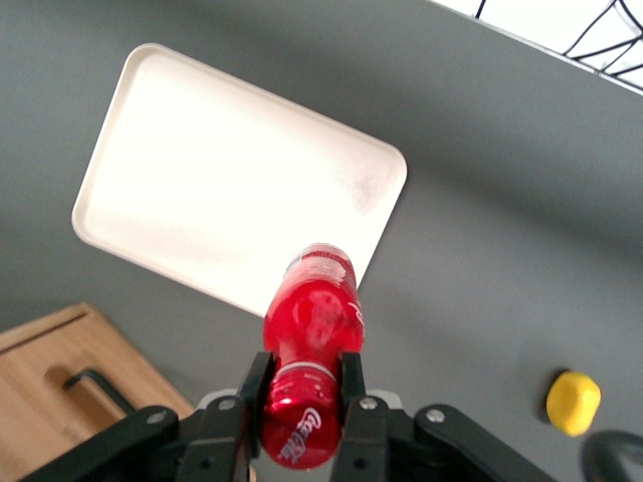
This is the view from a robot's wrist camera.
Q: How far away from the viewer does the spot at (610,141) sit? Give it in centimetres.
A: 48.8 centimetres
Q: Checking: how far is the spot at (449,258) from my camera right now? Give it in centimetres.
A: 50.3 centimetres
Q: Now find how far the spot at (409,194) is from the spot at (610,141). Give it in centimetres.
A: 26.5 centimetres
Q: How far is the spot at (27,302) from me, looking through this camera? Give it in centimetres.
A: 50.6 centimetres
